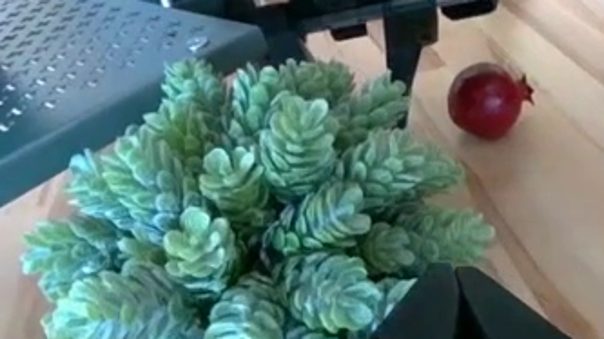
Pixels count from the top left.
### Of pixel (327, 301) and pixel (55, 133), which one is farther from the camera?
Pixel (55, 133).

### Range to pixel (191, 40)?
248 millimetres.

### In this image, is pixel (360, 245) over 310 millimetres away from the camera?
No.

